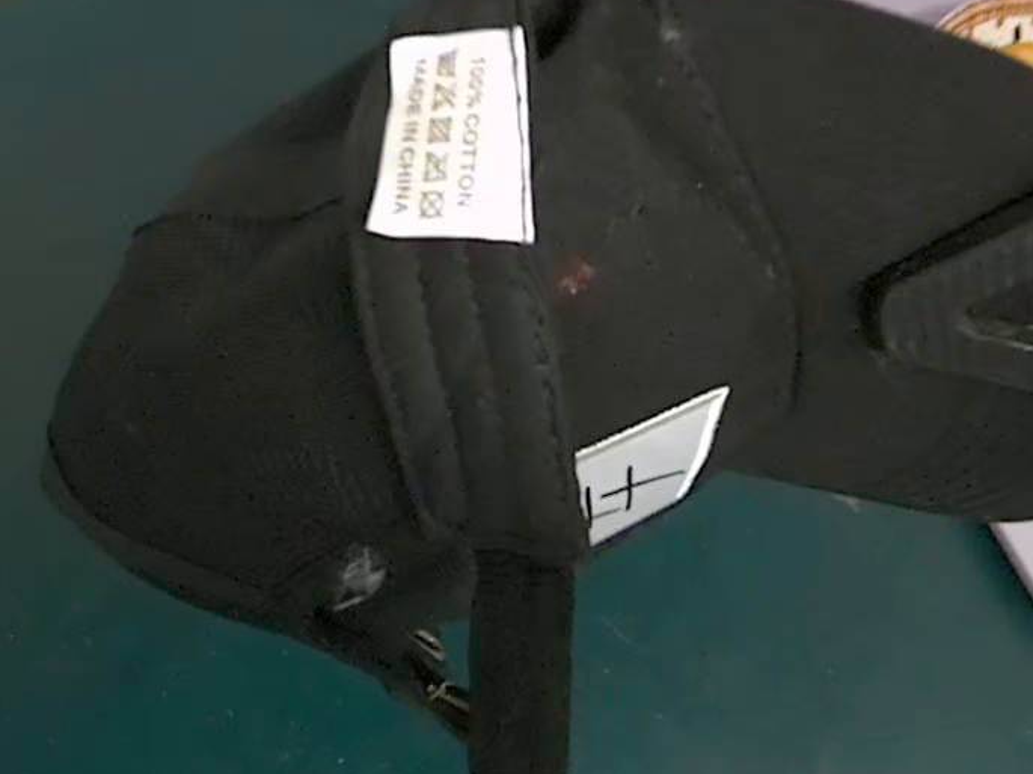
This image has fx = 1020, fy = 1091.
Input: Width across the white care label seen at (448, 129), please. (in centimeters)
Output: Best guess: 2.1 cm.
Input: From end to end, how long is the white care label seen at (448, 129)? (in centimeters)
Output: 3.0 cm end to end.
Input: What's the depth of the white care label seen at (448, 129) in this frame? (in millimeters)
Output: I'd estimate 144 mm.
